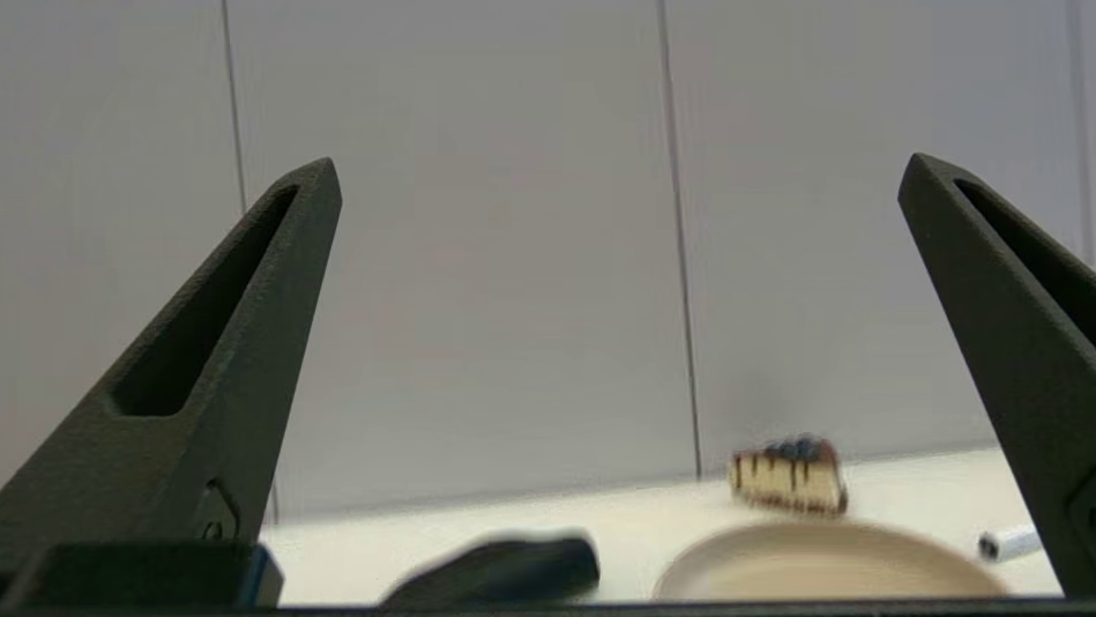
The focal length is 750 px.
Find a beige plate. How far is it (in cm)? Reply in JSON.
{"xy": [806, 560], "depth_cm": 52.5}
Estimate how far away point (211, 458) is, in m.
0.073
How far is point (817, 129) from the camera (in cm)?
67.9
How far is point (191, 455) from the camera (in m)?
0.070
